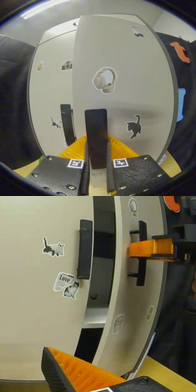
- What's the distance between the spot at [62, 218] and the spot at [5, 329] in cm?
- 30.0 cm
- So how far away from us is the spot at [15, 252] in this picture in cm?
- 33.8 cm
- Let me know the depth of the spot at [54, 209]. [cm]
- 36.1 cm
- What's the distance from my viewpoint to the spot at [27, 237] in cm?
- 34.4 cm
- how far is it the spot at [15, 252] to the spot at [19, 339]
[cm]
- 21.5 cm
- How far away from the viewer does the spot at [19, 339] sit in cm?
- 37.5 cm
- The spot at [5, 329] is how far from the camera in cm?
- 35.7 cm
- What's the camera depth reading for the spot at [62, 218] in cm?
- 37.2 cm
